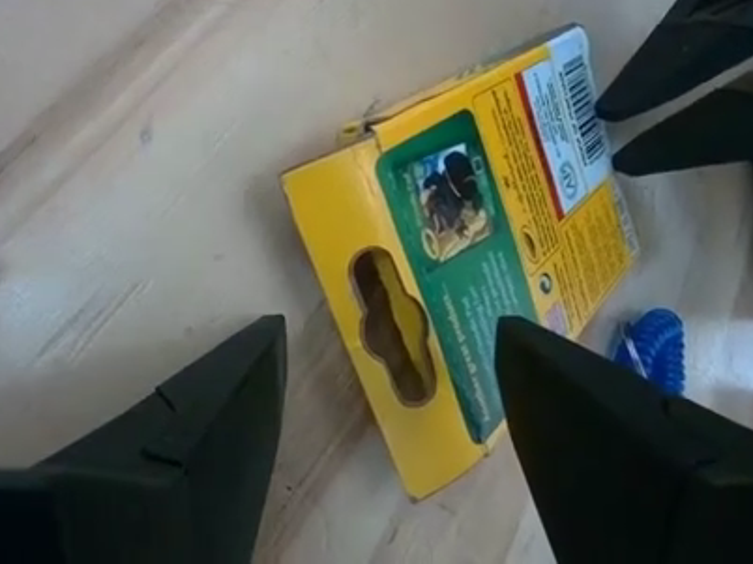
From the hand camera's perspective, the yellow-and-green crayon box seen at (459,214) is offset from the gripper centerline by 0.017m up.
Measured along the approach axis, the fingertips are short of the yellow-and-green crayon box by 0.019m.
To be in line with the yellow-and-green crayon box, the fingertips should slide 0.014m to the right.
